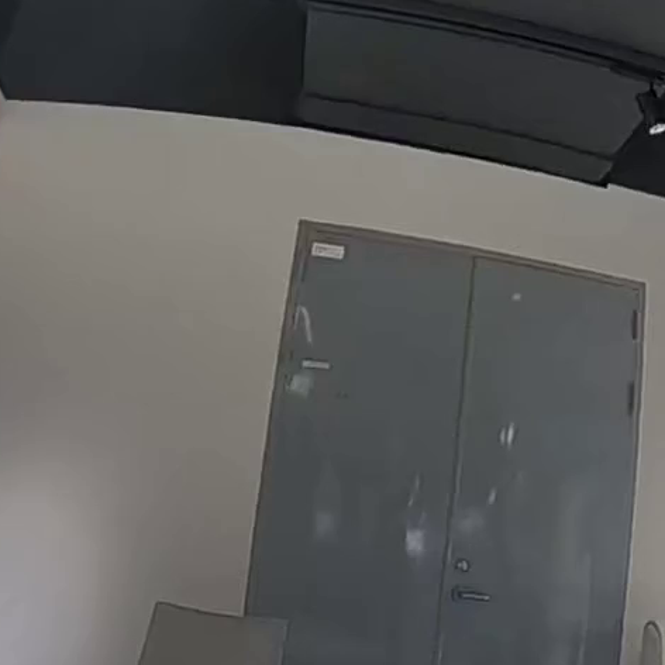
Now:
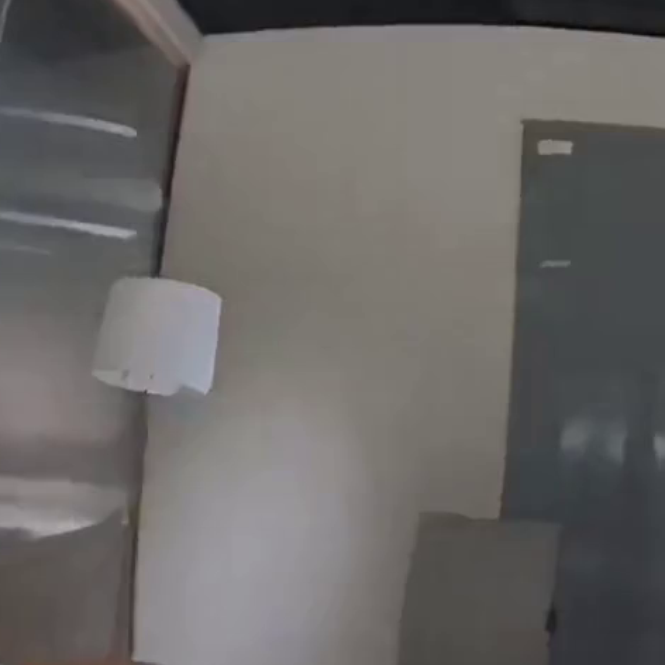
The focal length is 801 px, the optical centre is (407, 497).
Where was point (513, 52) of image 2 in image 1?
[302, 152]
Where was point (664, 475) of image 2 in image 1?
[415, 573]
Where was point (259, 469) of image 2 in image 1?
[9, 546]
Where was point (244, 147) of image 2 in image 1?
[29, 217]
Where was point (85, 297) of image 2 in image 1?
out of view
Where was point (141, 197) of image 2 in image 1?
out of view
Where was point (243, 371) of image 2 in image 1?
out of view
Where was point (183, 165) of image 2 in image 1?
out of view
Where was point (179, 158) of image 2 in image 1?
out of view
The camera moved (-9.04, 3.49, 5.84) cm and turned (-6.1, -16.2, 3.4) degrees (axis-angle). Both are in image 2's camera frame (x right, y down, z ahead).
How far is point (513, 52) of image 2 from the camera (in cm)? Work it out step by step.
Match in image 1: (302, 152)
Lens distortion: too large to triangulate
Estimated depth ≈ 281.7 cm
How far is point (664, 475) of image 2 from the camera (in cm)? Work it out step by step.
Match in image 1: (415, 573)
Lens distortion: too large to triangulate
Estimated depth ≈ 277.9 cm
